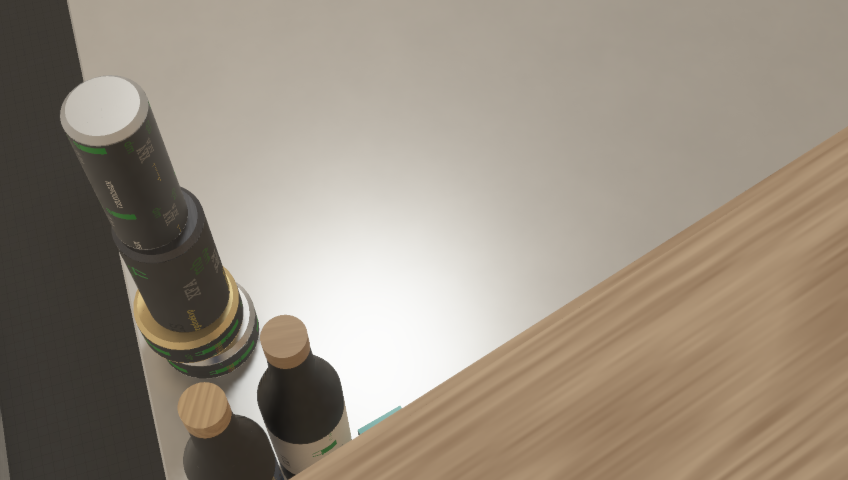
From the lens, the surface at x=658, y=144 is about 1040 mm away.
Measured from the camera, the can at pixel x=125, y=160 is 669 mm away.
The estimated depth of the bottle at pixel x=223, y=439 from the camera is 684 mm.
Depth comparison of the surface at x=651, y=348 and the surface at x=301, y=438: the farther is the surface at x=301, y=438.
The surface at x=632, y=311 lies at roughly 420 mm from the camera.
